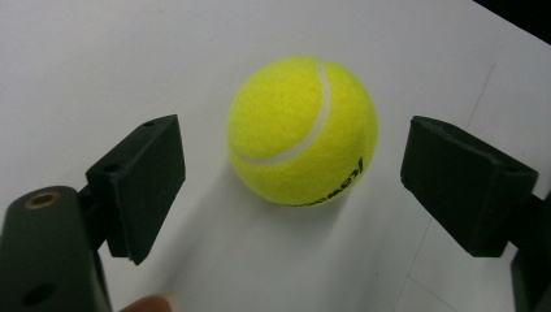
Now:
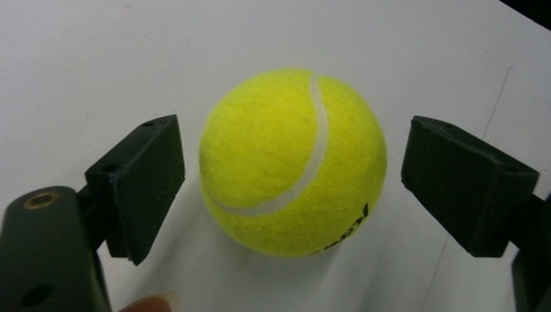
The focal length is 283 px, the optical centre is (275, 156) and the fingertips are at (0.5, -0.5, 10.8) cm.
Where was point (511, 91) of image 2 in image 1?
[493, 86]
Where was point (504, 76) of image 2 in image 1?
[488, 72]
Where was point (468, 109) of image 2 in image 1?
[454, 101]
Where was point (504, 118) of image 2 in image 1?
[487, 110]
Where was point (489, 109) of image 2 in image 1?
[473, 102]
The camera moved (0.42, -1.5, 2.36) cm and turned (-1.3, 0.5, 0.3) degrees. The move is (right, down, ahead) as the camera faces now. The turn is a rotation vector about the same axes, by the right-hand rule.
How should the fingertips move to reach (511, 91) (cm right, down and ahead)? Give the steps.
In image 1: (493, 86)
Lens distortion: small
With the camera's turn undone = (493, 86) rotated by (1.3, -0.5, -0.3) degrees = (490, 79)
Parallax in x = 490 − 511 = -21 px
Pixels from centre = 490 − 275 = 215 px
Depth = (focal length × move right − pixels from centre × move ahead) / parallax = (283 × 0.42 − 215 × 2.36) / (-21) = (118.86 − 507.4) / (-21) = -388.54 / (-21) = 18.5 cm
Right of the camera ≈ 15.6 cm
Down from the camera ≈ -4.3 cm
Offset = (right, down, depth) − fingertips = (15.6, -4.3, 18.5) − (0.5, -0.5, 10.8) = (15.1, -3.8, 7.7) cm
Would the fingertips close on that exact spot? no
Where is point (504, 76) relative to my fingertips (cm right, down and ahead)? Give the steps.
In image 1: (488, 72)
Lens distortion: small
With the camera's turn undone = (488, 72) rotated by (1.3, -0.5, -0.3) degrees = (485, 64)
Parallax in x = 485 − 504 = -19 px
Pixels from centre = 485 − 275 = 210 px
Depth = (focal length × move right − pixels from centre × move ahead) / parallax = (283 × 0.42 − 210 × 2.36) / (-19) = (118.86 − 495.6) / (-19) = -376.74 / (-19) = 19.8 cm
Right of the camera ≈ 16.2 cm
Down from the camera ≈ -5.7 cm
Offset = (right, down, depth) − fingertips = (16.2, -5.7, 19.8) − (0.5, -0.5, 10.8) = (15.7, -5.2, 9.0) cm
Would the fingertips close on that exact spot? no
